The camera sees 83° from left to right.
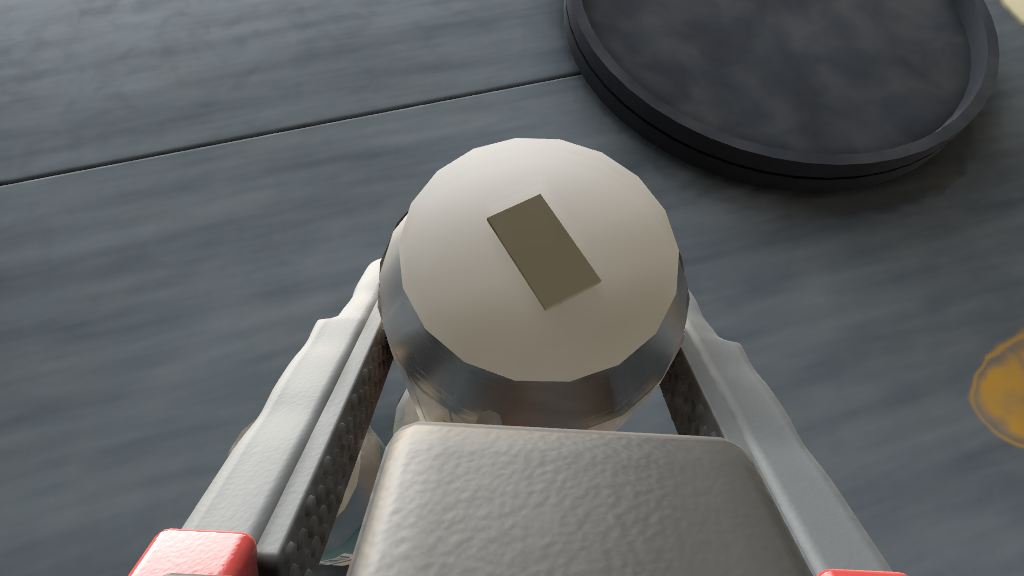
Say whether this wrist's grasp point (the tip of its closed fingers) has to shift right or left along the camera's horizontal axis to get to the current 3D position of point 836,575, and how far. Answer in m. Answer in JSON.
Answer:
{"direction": "right", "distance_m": 0.037}

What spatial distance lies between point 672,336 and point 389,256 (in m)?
0.06

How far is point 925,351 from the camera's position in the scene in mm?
393

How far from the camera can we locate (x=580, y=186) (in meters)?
0.12

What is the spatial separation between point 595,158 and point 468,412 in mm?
58

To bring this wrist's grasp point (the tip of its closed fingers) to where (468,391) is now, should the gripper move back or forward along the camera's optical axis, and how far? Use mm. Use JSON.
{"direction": "back", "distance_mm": 62}

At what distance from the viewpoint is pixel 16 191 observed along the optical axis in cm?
41.6

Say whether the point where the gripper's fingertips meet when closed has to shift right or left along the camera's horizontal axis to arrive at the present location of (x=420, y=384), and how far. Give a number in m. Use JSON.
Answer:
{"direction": "left", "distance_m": 0.022}

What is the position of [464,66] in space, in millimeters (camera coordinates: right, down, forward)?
(-40, -186, 490)

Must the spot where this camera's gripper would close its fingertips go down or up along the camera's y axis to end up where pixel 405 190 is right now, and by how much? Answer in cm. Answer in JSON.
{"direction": "up", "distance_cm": 7.3}

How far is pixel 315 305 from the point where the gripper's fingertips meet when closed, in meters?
0.26

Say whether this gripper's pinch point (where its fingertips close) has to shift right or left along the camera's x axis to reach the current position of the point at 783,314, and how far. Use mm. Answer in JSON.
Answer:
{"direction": "right", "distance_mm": 183}

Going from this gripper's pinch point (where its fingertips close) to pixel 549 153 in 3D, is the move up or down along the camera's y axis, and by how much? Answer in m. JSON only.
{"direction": "up", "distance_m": 0.029}

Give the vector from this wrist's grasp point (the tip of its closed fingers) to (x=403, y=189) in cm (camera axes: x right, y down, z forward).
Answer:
(-8.4, -7.4, 26.3)

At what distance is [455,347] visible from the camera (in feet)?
0.34

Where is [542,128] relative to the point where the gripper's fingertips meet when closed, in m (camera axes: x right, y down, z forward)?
(0.020, -0.128, 0.295)

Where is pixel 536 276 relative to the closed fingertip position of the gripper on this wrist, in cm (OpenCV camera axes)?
(0.1, -0.3, -6.1)

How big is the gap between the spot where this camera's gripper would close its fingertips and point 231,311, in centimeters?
28.6

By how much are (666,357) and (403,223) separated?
0.198ft

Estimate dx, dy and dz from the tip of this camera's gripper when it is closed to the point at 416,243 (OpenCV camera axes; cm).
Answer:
(-2.2, -1.0, -5.7)
